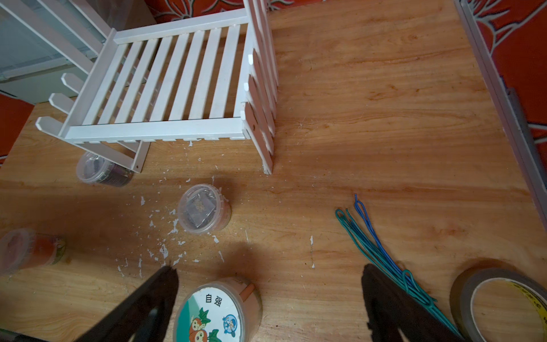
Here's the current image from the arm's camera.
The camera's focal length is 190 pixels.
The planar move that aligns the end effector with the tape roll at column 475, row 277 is 25 centimetres to the right and 13 centimetres down.
